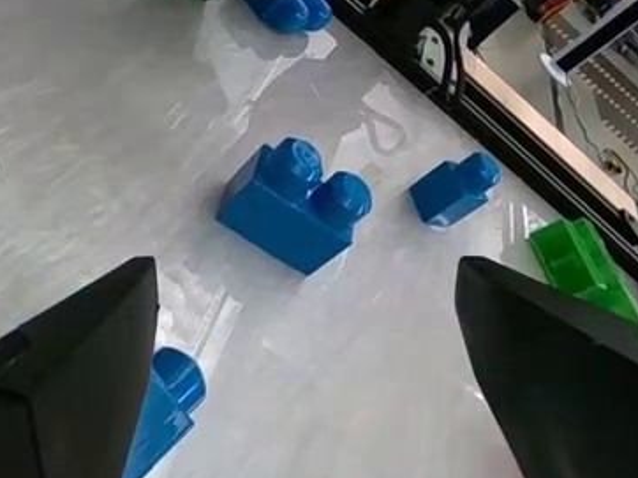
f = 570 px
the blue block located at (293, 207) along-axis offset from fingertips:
16.9 centimeters
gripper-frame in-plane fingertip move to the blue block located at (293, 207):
right: 1.3 centimeters and down: 5.3 centimeters
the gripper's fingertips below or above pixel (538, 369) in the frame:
above
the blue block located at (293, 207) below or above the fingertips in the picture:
above
